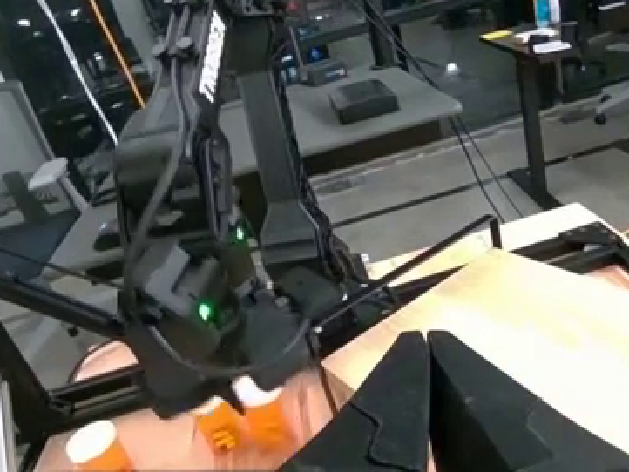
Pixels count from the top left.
Query: Which would the camera see as farther away: the spot at column 128, row 40 or the spot at column 23, row 199?
Result: the spot at column 128, row 40
Query: What's the depth to the spot at column 586, row 359 (centimetres)?
Result: 34.1 centimetres
Query: Depth ordering question: the spot at column 267, row 13 in front of the spot at column 189, row 286 relative to the camera? True or false?
Result: false
Query: Of the spot at column 469, row 352 and the spot at column 68, row 112, which has the smaller depth?
Result: the spot at column 469, row 352
